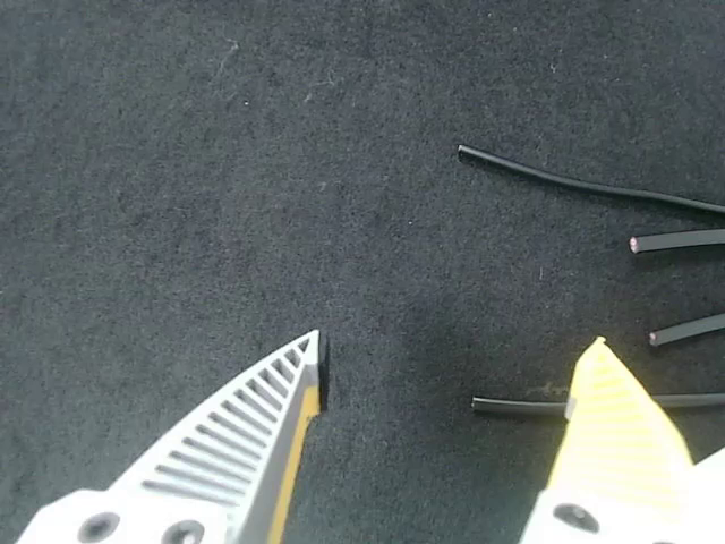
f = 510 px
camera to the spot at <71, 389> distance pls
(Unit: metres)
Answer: It's about 0.18 m away.
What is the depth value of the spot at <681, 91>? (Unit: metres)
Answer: Estimated at 0.18 m.
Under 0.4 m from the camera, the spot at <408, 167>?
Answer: Yes
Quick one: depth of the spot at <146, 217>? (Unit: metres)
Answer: Close to 0.19 m.
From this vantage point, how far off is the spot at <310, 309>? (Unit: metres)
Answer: The spot at <310, 309> sits about 0.18 m away.
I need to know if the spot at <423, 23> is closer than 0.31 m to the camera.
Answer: Yes
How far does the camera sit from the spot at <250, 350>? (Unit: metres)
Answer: Around 0.18 m.
